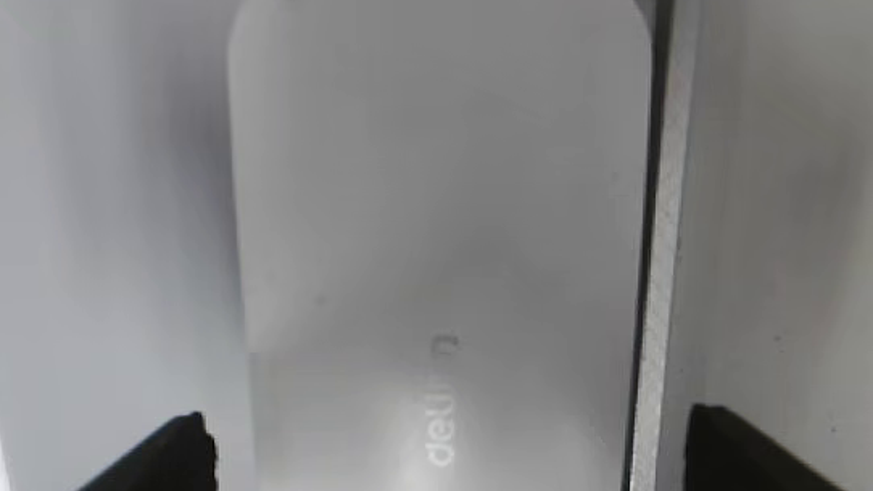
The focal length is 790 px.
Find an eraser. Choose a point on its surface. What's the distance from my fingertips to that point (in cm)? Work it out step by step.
Where the fingertips would meet: at (447, 463), depth ~ 12.1 cm
Eraser: at (443, 263), depth ~ 12.5 cm
Forward = object depth - fingertip depth = 12.5 - 12.1 = 0.4 cm
Right of the fingertips ~ -0.1 cm
Down from the fingertips ~ -3.1 cm
Distance = sqrt(forward**2 + right**2 + down**2) = sqrt(0.4**2 + (-0.1)**2 + (-3.1)**2) = 3.1 cm
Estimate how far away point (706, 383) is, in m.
0.179
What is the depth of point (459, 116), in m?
0.120
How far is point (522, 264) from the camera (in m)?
0.127
